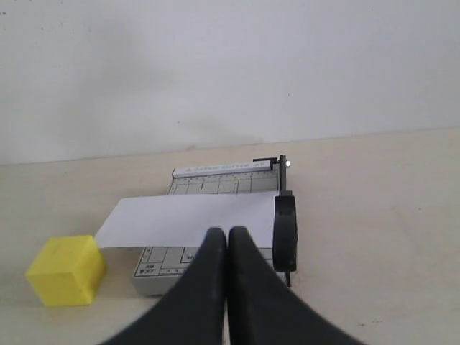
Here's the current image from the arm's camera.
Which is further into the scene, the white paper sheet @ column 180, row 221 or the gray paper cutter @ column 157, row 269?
white paper sheet
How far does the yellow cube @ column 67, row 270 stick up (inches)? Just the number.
2.4
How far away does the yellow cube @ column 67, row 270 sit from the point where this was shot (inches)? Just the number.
16.4
